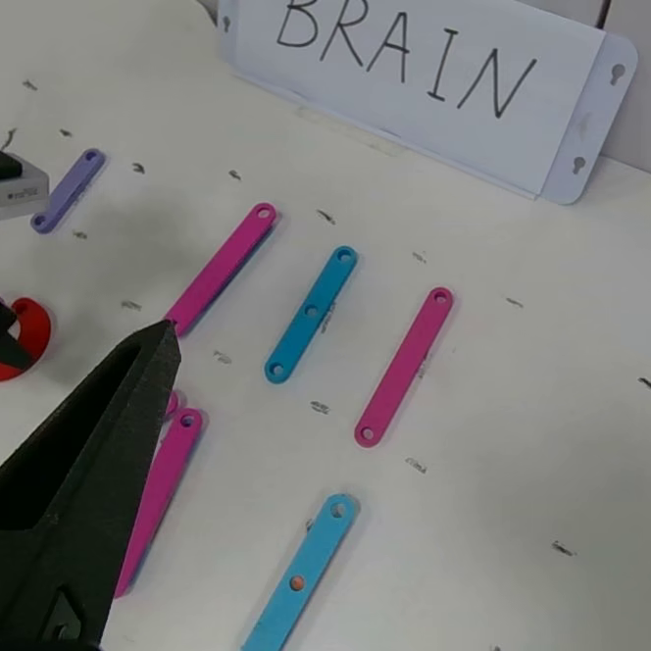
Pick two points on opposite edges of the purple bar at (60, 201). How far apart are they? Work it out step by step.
True size ≈ 8.7 cm
Endpoints: (36, 232), (100, 151)
Size in pixels = √((100 − 36)² + (232 − 151)²) = 103 px
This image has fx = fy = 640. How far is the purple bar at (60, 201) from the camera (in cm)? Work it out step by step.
Depth = focal length × true size ÷ size in pixels = 640 × 8.7 ÷ 103 = 54.1 cm
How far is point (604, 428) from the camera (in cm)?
42.0
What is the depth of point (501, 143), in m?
0.484
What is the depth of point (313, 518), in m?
0.413
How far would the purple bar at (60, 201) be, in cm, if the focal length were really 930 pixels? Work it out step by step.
Depth = focal length × true size ÷ size in pixels = 930 × 8.7 ÷ 103 = 78.6 cm
